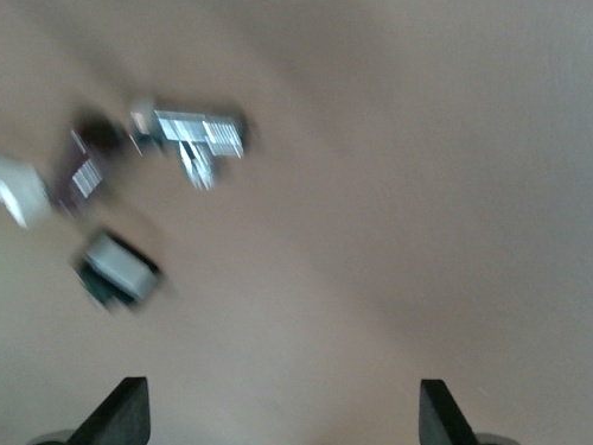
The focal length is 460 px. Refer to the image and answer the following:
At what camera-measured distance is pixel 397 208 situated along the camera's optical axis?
25.6 cm

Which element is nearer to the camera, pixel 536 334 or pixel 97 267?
pixel 536 334

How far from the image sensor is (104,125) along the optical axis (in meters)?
0.27

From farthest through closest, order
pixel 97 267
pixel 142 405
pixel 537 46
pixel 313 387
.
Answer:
1. pixel 313 387
2. pixel 97 267
3. pixel 537 46
4. pixel 142 405

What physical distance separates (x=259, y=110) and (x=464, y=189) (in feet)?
0.38

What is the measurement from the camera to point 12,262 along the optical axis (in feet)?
1.23

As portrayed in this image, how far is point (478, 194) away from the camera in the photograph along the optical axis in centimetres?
23.9

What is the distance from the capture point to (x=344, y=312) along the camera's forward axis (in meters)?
0.32

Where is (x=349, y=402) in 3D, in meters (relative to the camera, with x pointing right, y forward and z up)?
(0.044, 0.376, -0.149)

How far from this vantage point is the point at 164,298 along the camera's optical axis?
35.4 centimetres

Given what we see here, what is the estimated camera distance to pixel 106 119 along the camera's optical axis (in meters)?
0.27

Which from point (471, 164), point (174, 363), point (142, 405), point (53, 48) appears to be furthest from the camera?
point (174, 363)

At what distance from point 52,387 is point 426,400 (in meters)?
0.47

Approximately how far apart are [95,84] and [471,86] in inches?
7.80

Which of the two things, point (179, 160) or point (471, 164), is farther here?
point (179, 160)

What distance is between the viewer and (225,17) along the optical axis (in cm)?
21.9

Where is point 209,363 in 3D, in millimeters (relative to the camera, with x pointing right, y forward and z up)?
(-74, 390, -120)

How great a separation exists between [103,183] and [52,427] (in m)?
0.42

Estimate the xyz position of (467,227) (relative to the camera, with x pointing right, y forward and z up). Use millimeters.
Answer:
(95, 252, -3)

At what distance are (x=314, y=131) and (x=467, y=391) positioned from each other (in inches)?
8.93

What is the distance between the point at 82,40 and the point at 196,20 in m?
0.07

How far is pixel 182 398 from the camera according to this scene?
1.425 ft

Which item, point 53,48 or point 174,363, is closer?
point 53,48
